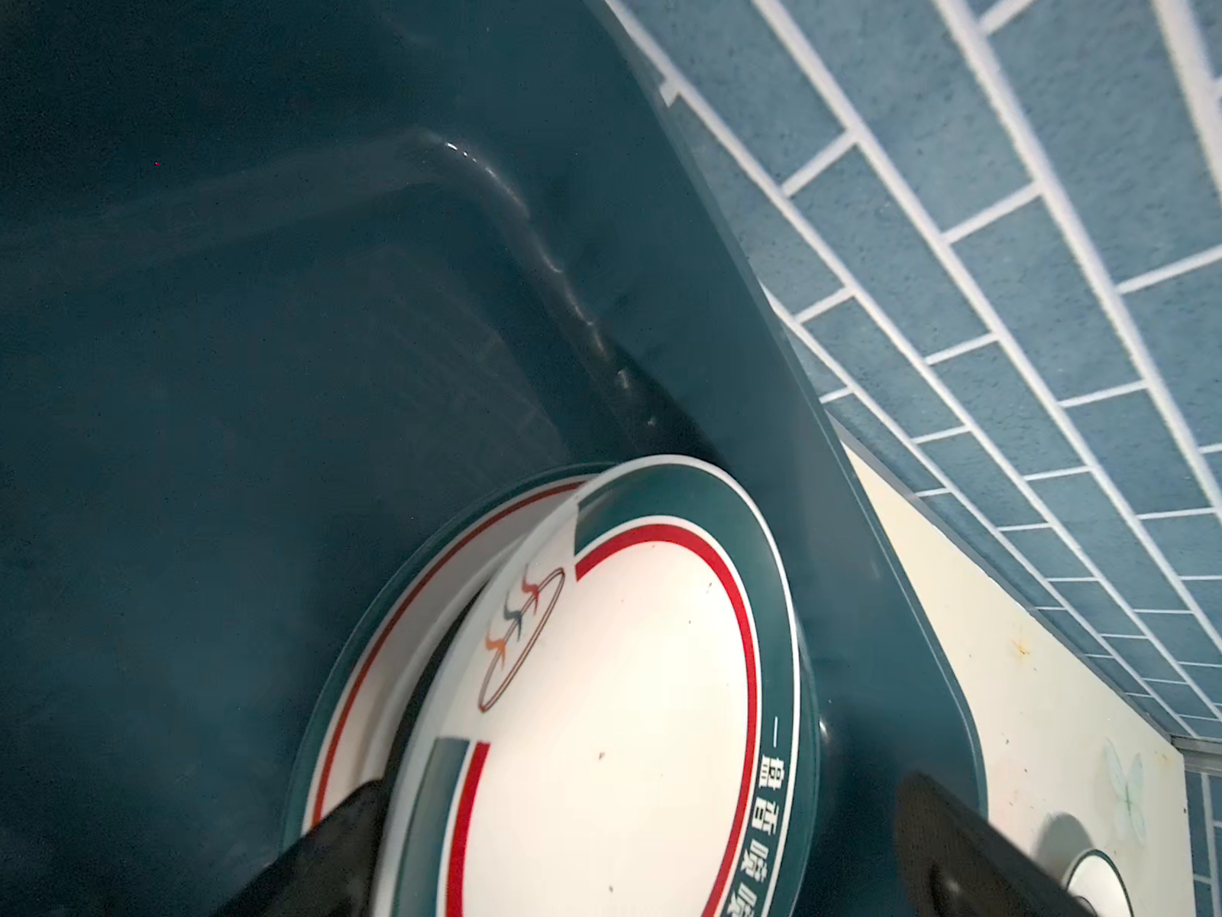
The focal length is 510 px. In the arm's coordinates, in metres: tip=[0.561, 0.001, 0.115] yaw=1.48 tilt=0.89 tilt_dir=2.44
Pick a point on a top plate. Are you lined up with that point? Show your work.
Top plate: at (610, 714)
Spot straight below the gripper: (530, 750)
Gap right in the image ≈ 0.033 m
Gap up in the image ≈ 0.003 m
Image right, in the arm's axes = (cos(yaw), sin(yaw)) = (cos(1.48), sin(1.48)) = (0.091, 0.996)
Image up, in the arm's axes = (-sin(yaw), cos(yaw)) = (-0.996, 0.091)
Move = gap right × image right + gap up × image up = 0.033 × (0.091, 0.996) + 0.003 × (-0.996, 0.091) = (0.000, 0.033) m
Goal = tip + move = (0.561, 0.001) + (0.000, 0.033) = (0.561, 0.034) m
Length of the move = √(0.000² + 0.033²) = 0.033 m
Lined up (within 0.02 m)? 0.033 ≥ 0.02, so no
